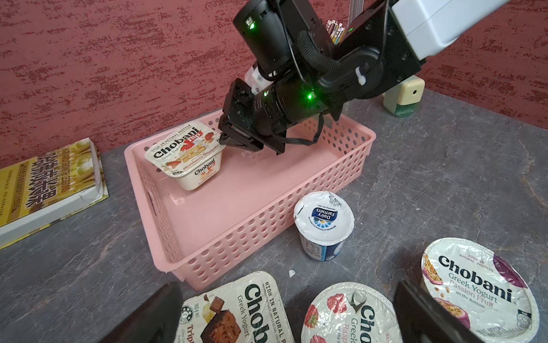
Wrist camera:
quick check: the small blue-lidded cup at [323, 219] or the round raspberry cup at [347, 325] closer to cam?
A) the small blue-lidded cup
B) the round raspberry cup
B

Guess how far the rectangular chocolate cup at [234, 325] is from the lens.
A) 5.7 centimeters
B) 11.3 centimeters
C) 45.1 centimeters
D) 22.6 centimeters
D

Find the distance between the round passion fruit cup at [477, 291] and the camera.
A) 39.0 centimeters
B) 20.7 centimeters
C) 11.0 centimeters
B

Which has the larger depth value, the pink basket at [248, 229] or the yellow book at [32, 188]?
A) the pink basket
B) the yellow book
B

